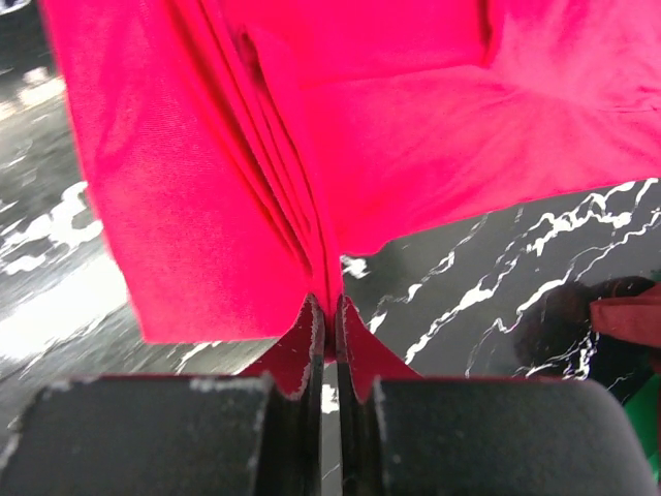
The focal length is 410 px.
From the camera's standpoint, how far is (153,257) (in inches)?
8.47

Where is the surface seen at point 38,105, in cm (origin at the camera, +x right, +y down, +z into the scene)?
(-13.8, -6.9, 18.7)

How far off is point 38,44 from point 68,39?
0.013 meters

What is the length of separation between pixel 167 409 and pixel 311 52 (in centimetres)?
22.2

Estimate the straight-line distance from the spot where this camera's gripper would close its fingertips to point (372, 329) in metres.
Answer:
0.128

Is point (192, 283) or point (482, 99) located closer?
point (192, 283)

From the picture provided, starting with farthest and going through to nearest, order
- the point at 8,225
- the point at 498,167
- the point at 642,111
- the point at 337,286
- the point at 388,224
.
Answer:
the point at 642,111 → the point at 498,167 → the point at 388,224 → the point at 8,225 → the point at 337,286

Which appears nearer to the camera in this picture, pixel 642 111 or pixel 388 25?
pixel 388 25

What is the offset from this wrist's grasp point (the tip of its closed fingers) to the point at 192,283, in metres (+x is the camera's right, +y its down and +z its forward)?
(-0.077, -0.002, 0.074)

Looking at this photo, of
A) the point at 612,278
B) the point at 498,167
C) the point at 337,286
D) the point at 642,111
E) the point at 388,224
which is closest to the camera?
the point at 337,286

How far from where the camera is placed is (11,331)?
0.197 m

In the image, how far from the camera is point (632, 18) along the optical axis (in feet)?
0.985

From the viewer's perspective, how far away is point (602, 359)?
1.188ft

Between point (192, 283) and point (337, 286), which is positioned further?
point (192, 283)

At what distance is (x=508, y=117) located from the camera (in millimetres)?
270

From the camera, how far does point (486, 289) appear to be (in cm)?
30.1

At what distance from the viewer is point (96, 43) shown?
18.9 cm

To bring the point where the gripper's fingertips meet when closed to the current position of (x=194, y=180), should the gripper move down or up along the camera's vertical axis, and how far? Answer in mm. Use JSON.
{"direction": "up", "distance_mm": 57}

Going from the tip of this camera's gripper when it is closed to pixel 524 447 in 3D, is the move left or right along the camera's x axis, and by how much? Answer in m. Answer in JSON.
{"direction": "right", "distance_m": 0.016}

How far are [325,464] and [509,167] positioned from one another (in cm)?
23.9

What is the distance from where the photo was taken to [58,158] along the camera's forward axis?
193 millimetres

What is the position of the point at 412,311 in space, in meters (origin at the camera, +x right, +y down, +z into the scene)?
(0.054, 0.041, 0.280)

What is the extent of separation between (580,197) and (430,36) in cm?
18.3

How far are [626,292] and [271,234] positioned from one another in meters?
0.330

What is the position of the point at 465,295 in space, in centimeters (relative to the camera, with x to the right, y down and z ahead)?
(9.5, 3.1, 29.4)

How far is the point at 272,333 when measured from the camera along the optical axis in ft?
0.800

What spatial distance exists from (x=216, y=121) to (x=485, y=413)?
205 millimetres
